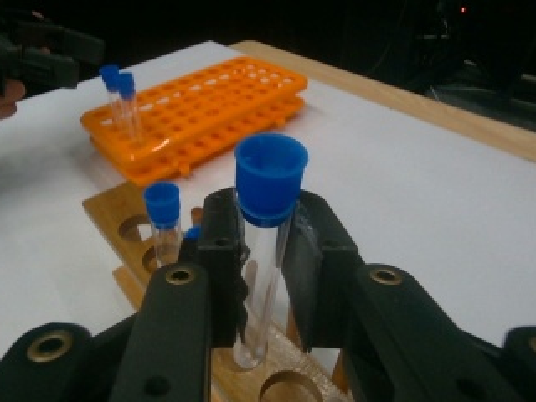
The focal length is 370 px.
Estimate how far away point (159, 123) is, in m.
0.380
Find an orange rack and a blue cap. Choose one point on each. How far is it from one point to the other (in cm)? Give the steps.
Orange rack: at (235, 99), depth ≈ 40.3 cm
Blue cap: at (272, 154), depth ≈ 7.5 cm
Offset across the image ≈ 10.2 cm
Depth offset = 40.3 - 7.5 = 32.8 cm
Total distance = sqrt(offset across the image^2 + depth offset^2) = sqrt(10.2^2 + 32.8^2) = 34.3 cm
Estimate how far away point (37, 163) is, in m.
0.425
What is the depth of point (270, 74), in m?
0.452
